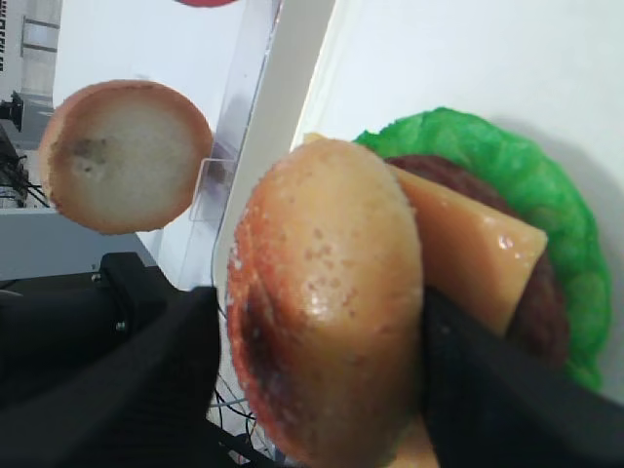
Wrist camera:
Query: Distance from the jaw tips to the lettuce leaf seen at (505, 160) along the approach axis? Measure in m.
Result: 0.041 m
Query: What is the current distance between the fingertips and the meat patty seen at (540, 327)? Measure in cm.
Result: 5.9 cm
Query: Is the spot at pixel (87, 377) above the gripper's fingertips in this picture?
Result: no
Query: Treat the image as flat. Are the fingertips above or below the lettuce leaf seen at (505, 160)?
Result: below
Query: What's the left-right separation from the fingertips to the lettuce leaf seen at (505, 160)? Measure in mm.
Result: 60 mm to the right
